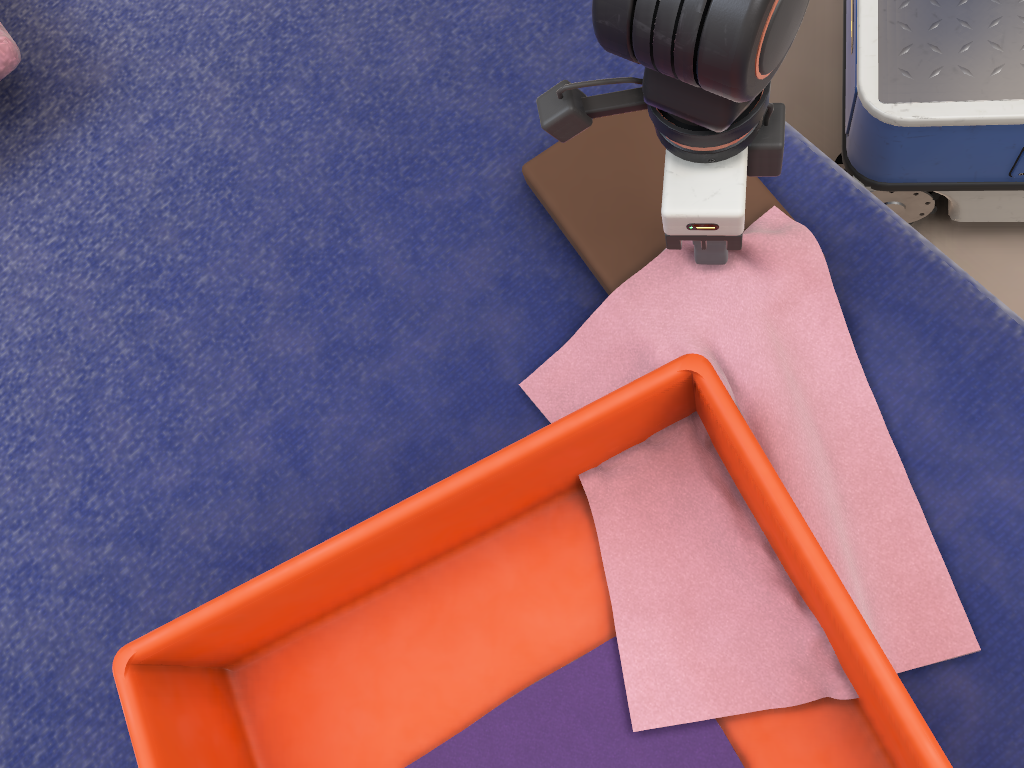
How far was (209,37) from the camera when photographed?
94.9 centimetres

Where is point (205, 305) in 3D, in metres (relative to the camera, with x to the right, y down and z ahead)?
(-0.280, -0.072, 0.851)

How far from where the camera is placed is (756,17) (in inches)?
16.29

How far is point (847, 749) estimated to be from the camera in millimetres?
622

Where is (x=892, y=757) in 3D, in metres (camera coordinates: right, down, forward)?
(0.245, 0.240, 0.600)

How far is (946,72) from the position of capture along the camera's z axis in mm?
929

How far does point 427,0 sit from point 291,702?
650mm

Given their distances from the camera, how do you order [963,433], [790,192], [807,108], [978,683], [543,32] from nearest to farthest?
[978,683]
[963,433]
[790,192]
[543,32]
[807,108]

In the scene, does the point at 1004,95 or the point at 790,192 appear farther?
the point at 1004,95

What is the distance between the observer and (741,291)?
71.0cm

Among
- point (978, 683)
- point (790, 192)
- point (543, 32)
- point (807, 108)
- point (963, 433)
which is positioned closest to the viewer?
point (978, 683)

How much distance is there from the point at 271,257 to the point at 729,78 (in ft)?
1.724

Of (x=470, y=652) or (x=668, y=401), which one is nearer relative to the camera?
(x=668, y=401)

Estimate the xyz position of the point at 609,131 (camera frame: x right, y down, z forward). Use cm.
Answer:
(8.2, -21.2, 78.4)

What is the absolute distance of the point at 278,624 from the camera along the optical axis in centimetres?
68.8

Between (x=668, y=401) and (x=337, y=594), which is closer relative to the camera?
(x=668, y=401)

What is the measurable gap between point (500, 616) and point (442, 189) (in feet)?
1.239

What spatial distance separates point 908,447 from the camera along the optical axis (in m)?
0.682

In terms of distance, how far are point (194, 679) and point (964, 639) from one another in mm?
542

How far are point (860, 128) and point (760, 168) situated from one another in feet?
1.599

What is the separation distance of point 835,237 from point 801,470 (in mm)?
204

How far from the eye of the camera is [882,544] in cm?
66.2

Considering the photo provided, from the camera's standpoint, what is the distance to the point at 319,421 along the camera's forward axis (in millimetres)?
790
